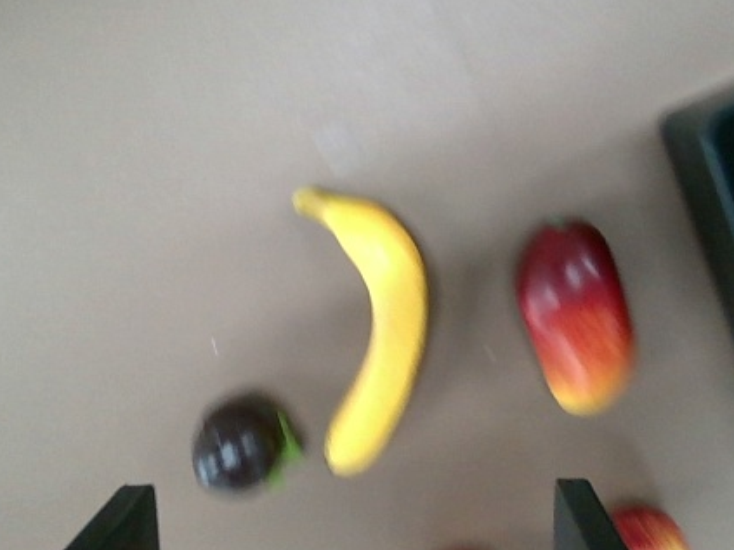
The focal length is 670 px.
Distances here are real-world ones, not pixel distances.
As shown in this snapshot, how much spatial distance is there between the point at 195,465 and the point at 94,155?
0.692 ft

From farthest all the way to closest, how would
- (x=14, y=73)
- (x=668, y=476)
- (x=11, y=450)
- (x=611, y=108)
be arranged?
(x=11, y=450) → (x=668, y=476) → (x=14, y=73) → (x=611, y=108)

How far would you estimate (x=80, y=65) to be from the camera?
0.43 metres

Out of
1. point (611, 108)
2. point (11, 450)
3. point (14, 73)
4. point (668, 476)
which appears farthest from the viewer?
point (11, 450)

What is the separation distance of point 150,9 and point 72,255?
0.560 feet

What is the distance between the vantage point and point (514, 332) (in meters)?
0.45

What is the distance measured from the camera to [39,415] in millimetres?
497

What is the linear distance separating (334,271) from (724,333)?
10.33 inches

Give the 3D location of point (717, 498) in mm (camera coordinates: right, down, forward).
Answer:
(248, 158, 467)

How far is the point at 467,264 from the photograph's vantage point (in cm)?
43.9

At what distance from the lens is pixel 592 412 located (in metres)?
0.46

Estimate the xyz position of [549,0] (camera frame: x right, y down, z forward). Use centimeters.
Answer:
(10.9, -16.5, 39.0)

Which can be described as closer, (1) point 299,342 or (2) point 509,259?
(2) point 509,259

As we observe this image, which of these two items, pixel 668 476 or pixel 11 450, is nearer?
pixel 668 476

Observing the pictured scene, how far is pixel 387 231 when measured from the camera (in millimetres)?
409

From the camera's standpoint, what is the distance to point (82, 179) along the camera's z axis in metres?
0.45

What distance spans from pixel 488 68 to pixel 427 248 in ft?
0.39

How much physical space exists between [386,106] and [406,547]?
1.037 ft

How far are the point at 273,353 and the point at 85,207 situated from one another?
6.18 inches

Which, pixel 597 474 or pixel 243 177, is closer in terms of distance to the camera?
pixel 243 177

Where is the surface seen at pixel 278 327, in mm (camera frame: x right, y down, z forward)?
(-59, 35, 463)

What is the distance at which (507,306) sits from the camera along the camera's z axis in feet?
1.46

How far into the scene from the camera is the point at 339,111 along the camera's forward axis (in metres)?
0.42
